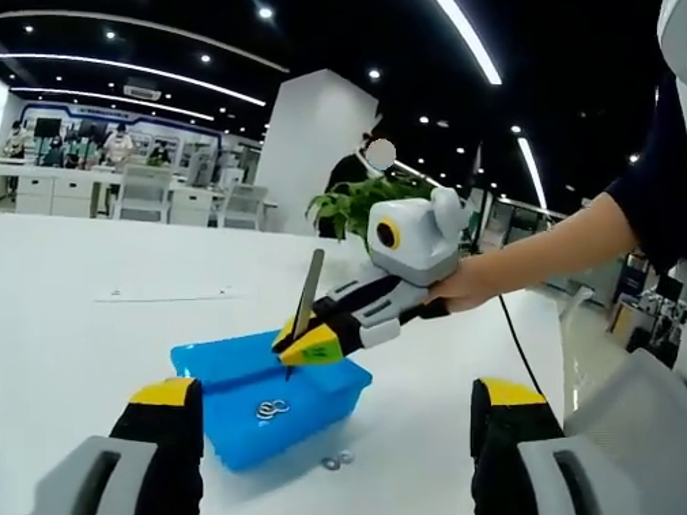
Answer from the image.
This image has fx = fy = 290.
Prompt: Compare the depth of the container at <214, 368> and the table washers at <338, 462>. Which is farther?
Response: container

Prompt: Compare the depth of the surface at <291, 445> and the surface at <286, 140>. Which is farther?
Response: surface at <286, 140>

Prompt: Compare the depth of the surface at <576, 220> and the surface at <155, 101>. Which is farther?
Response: surface at <155, 101>

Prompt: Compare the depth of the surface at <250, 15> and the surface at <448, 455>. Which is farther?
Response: surface at <250, 15>

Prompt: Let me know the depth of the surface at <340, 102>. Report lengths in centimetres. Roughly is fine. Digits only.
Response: 334

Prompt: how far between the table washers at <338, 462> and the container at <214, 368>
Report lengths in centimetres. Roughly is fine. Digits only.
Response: 15

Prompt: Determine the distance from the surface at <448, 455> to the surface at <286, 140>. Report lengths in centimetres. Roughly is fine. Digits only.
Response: 373

